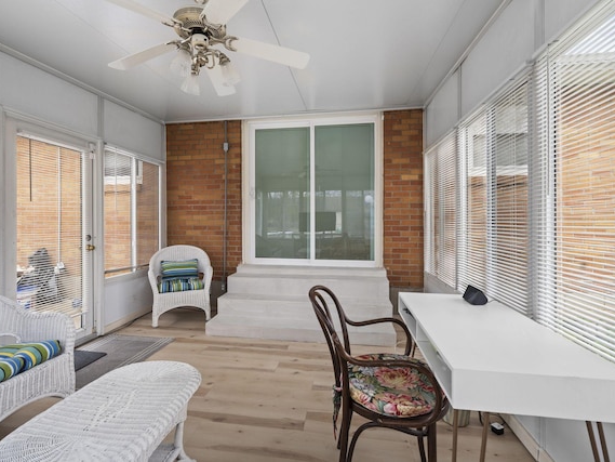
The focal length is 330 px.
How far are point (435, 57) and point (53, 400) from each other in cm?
411

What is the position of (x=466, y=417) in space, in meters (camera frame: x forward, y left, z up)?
(2.09, -0.99, -1.16)

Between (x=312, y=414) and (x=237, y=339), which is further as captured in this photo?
(x=237, y=339)

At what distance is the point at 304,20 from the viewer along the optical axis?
2332 millimetres

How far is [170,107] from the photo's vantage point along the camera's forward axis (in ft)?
13.7

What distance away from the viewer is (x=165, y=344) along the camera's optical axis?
3369mm

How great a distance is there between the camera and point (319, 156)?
453cm

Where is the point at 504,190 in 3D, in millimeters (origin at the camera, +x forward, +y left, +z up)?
(2180, -1273, 260)

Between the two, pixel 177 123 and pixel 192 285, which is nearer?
pixel 192 285

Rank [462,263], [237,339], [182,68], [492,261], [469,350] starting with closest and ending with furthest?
1. [469,350]
2. [182,68]
3. [492,261]
4. [462,263]
5. [237,339]

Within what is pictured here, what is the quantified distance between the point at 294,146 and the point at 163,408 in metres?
3.75

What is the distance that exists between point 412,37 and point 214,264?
12.0ft

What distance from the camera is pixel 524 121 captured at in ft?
6.24

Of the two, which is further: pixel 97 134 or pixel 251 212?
pixel 251 212

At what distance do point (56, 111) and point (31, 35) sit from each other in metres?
0.80

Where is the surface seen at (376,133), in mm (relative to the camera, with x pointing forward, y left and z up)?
(4407, -912, 1290)

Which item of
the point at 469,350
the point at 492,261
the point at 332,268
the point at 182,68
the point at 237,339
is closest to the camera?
the point at 469,350

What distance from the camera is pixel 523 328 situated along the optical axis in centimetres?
158

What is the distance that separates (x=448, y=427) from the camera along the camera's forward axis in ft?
6.87

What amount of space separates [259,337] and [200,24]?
9.63ft

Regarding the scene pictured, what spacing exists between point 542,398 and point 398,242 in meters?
3.40

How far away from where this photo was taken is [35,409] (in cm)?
222

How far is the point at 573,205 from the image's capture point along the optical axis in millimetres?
1546
